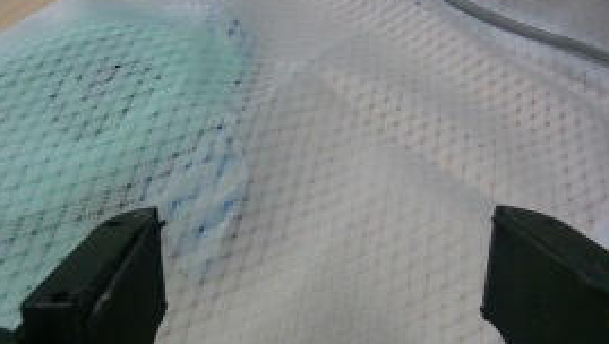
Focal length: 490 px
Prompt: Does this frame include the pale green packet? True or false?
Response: true

